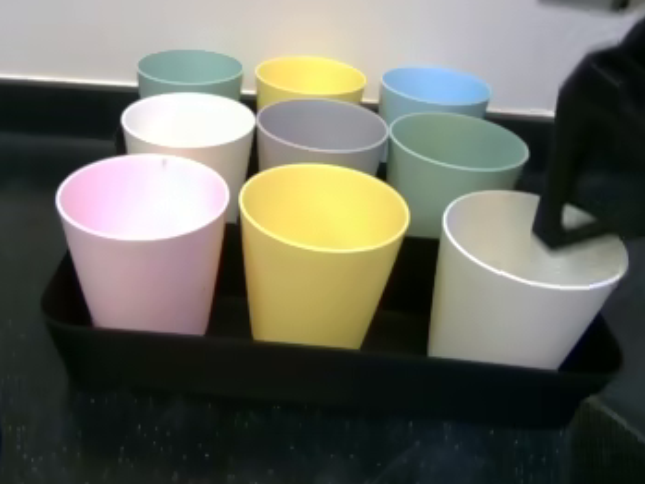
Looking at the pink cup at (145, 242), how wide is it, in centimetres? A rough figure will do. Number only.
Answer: 7
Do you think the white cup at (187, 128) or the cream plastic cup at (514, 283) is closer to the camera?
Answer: cream plastic cup
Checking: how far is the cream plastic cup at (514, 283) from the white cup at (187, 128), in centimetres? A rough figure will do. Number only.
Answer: 21
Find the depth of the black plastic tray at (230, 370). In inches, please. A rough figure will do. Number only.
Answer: 11
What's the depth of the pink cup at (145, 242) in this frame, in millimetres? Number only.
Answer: 240
